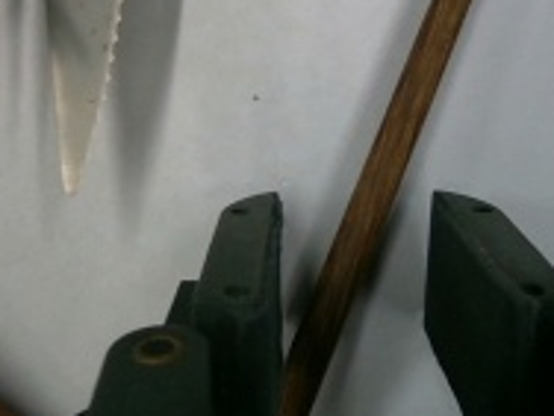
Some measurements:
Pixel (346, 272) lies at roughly 11.1 cm from the camera.
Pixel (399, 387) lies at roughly 11.3 cm from the camera.
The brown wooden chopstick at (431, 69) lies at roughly 11.0 cm from the camera.
